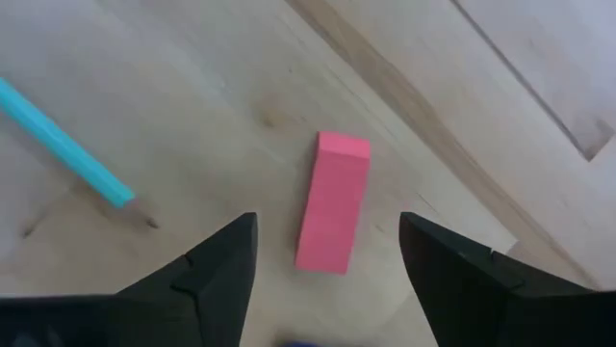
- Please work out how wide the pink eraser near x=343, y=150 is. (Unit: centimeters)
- ~1.9 cm.
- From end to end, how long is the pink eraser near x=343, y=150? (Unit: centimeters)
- ~5.0 cm.
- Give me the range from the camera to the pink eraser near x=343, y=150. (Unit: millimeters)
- ~110 mm.
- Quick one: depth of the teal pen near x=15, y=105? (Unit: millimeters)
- ~100 mm.
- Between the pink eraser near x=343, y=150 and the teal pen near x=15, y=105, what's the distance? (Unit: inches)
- ~4.3 in.
